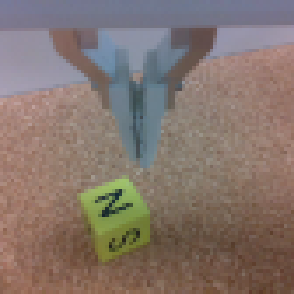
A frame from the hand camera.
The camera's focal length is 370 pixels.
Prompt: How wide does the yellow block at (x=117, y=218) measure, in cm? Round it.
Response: About 3 centimeters.

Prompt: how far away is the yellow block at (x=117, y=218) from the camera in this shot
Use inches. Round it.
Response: About 9 inches.

